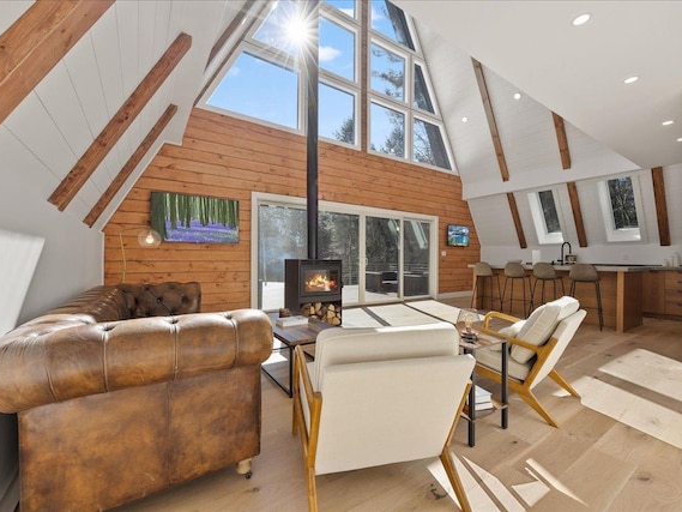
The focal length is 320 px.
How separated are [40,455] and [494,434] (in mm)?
2304

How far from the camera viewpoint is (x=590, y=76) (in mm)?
2902

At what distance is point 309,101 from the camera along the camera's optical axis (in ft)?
15.5

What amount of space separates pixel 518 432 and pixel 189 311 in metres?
2.97

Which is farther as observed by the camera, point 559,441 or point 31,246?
point 559,441

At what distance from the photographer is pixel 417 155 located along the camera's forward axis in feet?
24.6

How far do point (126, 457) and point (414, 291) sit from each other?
662cm

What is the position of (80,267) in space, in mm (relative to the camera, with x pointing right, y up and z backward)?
(-2381, -110, -2821)

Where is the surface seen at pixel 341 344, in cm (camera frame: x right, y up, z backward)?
(0, -36, -129)

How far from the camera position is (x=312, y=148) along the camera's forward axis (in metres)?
4.87

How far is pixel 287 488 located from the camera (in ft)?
5.07

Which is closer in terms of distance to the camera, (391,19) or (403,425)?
(403,425)

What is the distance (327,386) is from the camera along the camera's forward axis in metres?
1.23

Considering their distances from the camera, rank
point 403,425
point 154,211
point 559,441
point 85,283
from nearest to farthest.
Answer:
point 403,425
point 559,441
point 85,283
point 154,211

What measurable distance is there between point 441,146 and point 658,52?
5540 millimetres

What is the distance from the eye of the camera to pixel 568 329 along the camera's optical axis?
7.27 ft

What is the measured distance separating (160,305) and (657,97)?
207 inches

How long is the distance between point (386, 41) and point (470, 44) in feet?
17.2

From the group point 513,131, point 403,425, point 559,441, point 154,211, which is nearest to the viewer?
point 403,425

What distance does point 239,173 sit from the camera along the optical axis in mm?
4921

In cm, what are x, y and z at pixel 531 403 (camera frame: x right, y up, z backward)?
(128, -99, -222)

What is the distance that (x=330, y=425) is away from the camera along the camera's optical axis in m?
1.30
